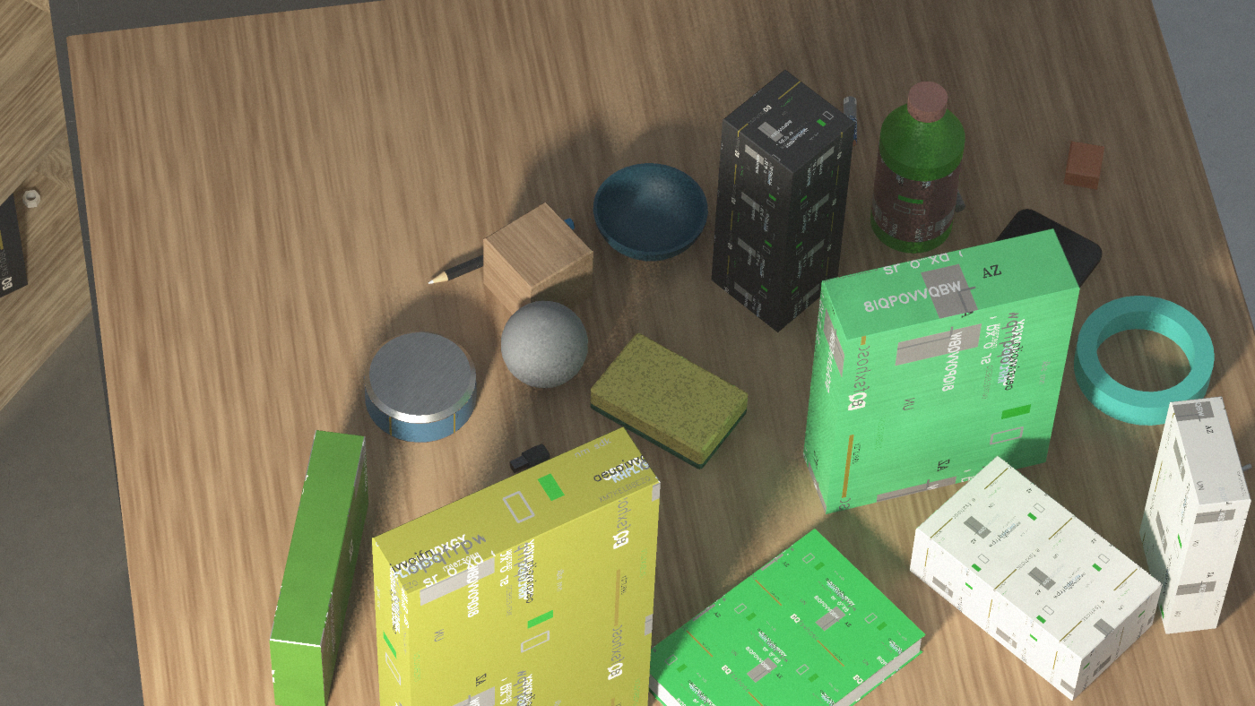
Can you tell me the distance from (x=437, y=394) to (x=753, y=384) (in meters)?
0.247

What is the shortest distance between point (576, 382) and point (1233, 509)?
0.538 meters

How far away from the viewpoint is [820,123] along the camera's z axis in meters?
3.050

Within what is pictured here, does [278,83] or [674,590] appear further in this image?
[278,83]

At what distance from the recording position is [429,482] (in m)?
3.102

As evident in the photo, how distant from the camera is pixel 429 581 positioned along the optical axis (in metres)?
2.689

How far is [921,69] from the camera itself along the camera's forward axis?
3.345 meters

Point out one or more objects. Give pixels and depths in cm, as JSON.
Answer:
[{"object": "box", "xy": [1034, 577], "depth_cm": 299.7}, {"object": "plug", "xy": [530, 458], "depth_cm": 310.4}]

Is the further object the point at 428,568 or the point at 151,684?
the point at 151,684

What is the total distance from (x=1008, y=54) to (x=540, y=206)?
1.439ft

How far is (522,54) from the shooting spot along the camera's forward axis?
10.969ft

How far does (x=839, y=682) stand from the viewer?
2981 millimetres

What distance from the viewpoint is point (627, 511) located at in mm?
2746

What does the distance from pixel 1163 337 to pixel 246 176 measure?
735mm

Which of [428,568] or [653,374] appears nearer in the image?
[428,568]

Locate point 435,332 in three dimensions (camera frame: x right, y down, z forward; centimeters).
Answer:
(-14.7, -1.5, 314.4)

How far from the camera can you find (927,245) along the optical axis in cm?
323.2

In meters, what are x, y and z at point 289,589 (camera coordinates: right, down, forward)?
(-0.241, 0.169, 2.937)
